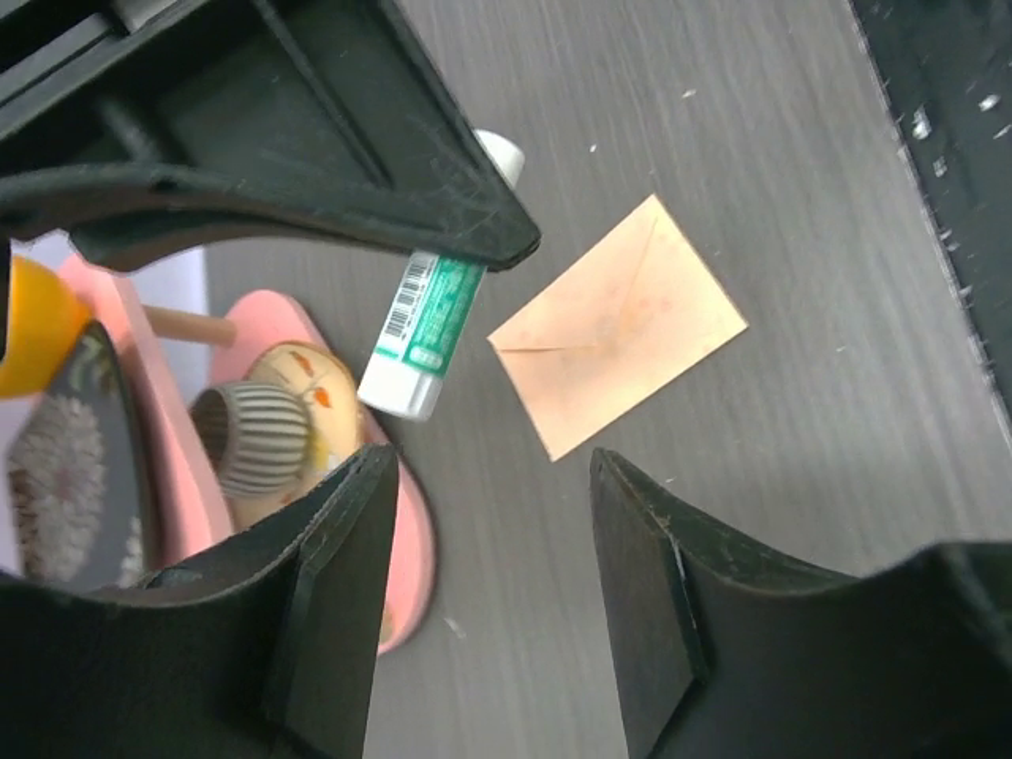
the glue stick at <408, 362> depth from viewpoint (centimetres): 15.0
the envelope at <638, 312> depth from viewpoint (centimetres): 40.8
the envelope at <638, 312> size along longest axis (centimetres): 15.9
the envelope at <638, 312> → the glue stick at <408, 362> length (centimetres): 28.4
